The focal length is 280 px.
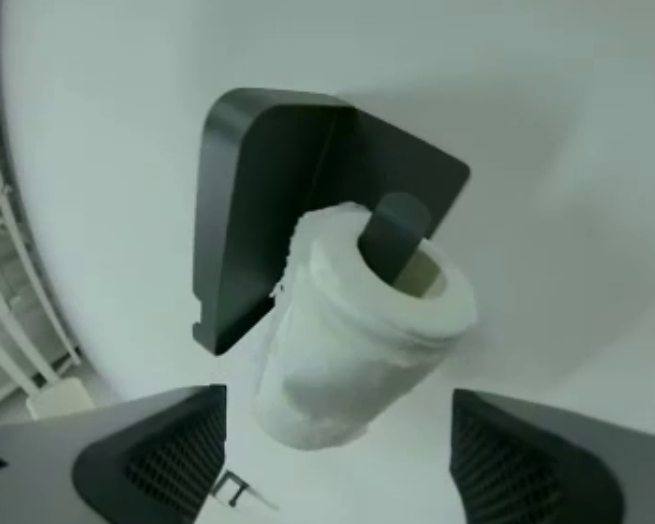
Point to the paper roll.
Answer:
(362, 319)

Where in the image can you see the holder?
[289,176]

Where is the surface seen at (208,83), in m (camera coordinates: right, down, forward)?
(-0.103, -0.153, 0.207)

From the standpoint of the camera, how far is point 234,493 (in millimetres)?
851

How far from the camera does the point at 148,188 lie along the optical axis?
308 mm

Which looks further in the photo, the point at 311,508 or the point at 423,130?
the point at 311,508

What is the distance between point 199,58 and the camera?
7.85 inches

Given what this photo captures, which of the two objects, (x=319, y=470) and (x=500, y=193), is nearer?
(x=500, y=193)

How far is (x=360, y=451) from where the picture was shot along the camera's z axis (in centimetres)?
34.5

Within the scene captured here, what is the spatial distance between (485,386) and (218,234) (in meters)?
0.244

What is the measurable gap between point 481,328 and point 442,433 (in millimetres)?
143

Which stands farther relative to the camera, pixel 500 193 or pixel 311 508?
pixel 311 508

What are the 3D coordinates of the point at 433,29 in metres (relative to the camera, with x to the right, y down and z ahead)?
(0.062, -0.135, 0.129)

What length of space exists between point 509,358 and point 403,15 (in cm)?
25.6

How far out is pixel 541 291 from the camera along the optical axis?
16.7 centimetres

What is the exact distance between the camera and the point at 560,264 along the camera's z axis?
0.507 feet

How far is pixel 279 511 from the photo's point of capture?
2.871ft

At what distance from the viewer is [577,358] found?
6.71 inches

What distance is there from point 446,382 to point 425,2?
0.285 metres
